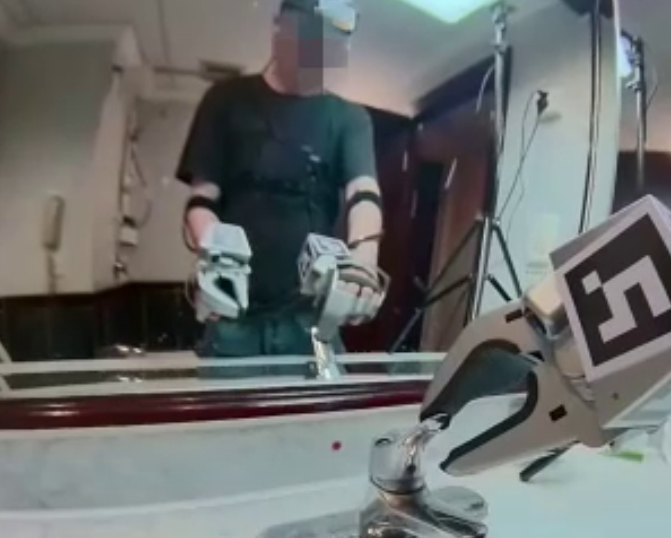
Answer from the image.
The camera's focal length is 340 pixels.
**Could you estimate how far the spot at pixel (382,87) is from the camera, in centimetres? Leave out the unit.**
188.1

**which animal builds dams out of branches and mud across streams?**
Beavers build dams across streams.

**How far off is the spot at pixel (645,351) from whoever took this picture, in centimetres? Leave out the unit.**
9.7

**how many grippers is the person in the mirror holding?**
The person is holding two grippers.

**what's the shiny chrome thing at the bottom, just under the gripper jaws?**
It's a faucet.

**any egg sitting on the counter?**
No, no egg there.

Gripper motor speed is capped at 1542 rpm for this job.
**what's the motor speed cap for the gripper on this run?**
1542 rpm

